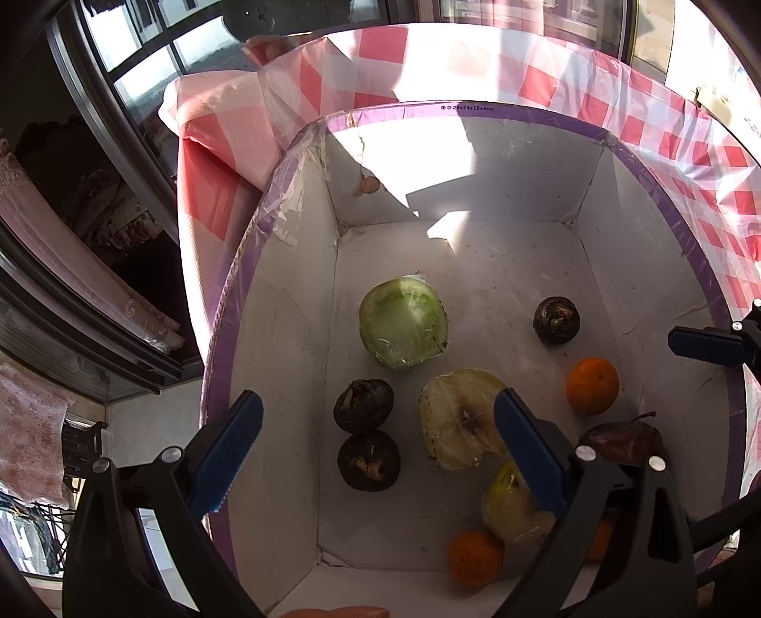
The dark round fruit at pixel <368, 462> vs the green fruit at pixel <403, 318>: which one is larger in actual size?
the green fruit
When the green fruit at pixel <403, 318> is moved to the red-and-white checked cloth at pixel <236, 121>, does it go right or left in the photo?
left
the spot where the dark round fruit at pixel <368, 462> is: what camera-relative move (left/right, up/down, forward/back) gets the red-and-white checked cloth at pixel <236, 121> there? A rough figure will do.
7 cm right; 19 cm down; 4 cm forward
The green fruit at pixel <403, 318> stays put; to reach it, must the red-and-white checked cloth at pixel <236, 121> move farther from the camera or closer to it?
farther
